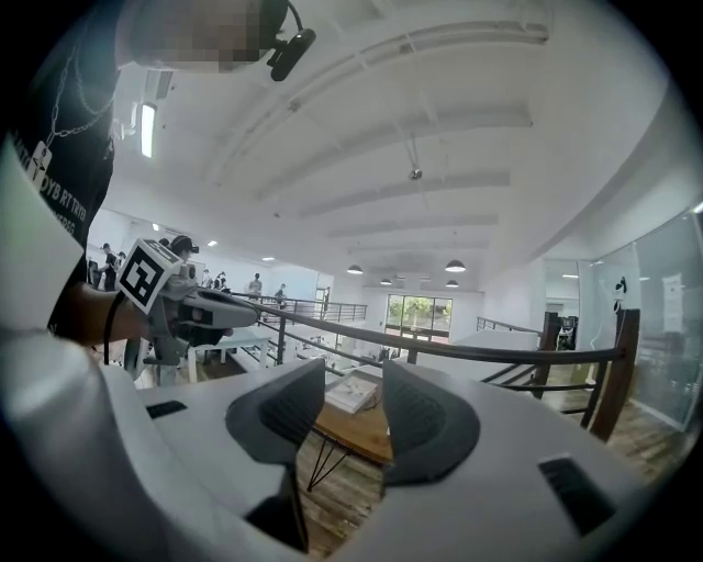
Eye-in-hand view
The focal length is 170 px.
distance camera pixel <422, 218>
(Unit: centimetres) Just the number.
463.0
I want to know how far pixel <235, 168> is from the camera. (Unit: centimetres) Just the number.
274.7
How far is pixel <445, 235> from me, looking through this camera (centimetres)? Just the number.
503.2
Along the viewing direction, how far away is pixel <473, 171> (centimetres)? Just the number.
248.4
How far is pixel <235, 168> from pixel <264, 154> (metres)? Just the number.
0.804
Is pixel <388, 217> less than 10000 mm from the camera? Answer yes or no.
yes
